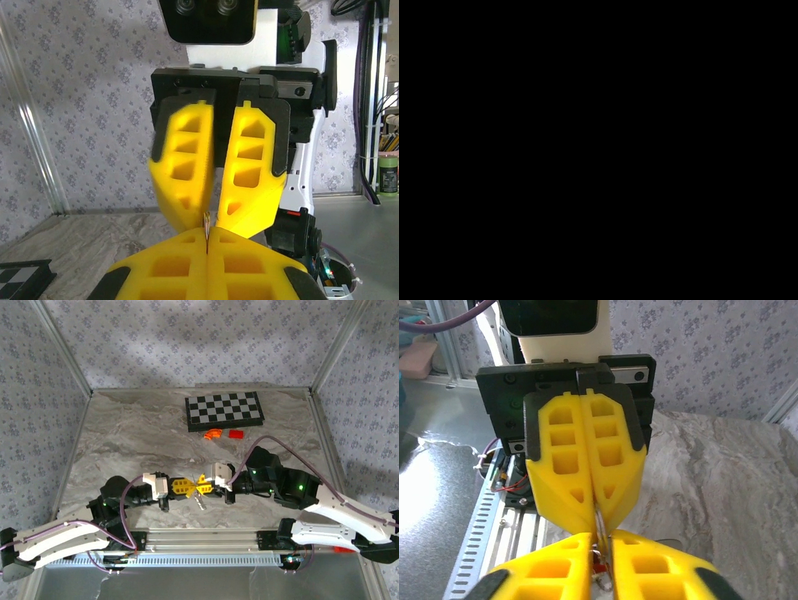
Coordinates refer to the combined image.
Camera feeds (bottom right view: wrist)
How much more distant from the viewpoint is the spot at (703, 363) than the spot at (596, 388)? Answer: Relative to the spot at (596, 388), the spot at (703, 363) is further back by 57.8 cm.
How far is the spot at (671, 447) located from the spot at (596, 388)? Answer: Going straight from the spot at (671, 447) to the spot at (596, 388) covers 54.6 cm.
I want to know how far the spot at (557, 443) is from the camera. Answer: The range from the camera to the spot at (557, 443) is 10.7 cm.
